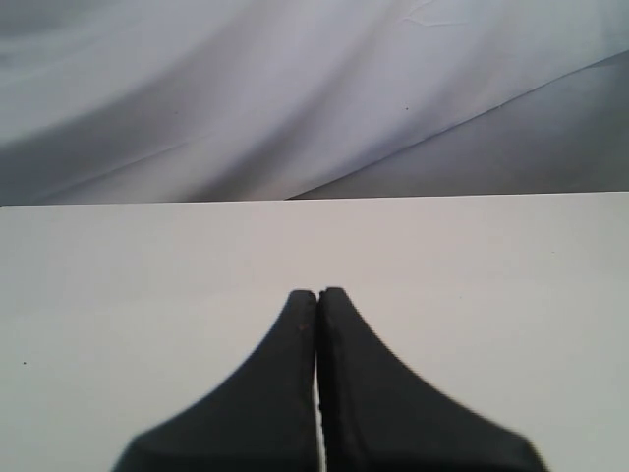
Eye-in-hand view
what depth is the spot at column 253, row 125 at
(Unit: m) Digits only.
0.932
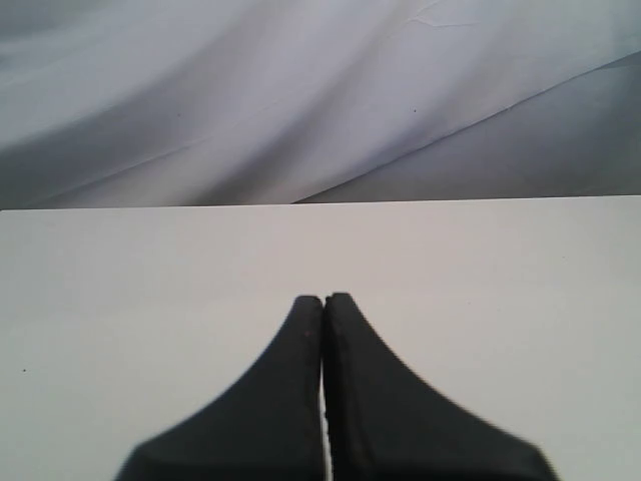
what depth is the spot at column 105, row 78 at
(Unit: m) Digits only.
0.900
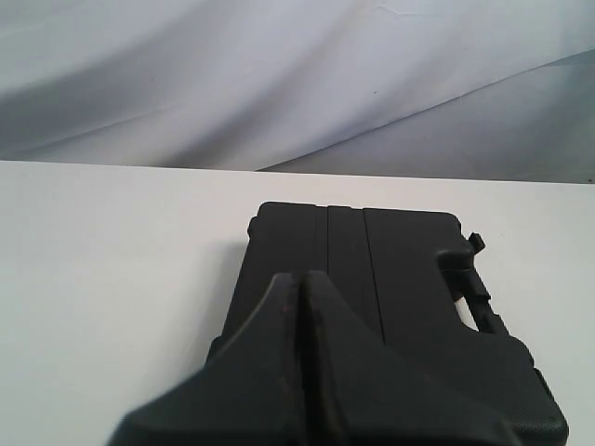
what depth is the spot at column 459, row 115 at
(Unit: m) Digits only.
0.955
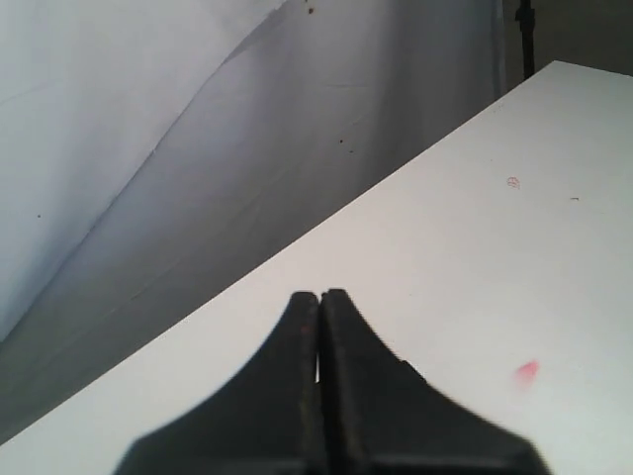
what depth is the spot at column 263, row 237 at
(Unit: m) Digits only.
0.948
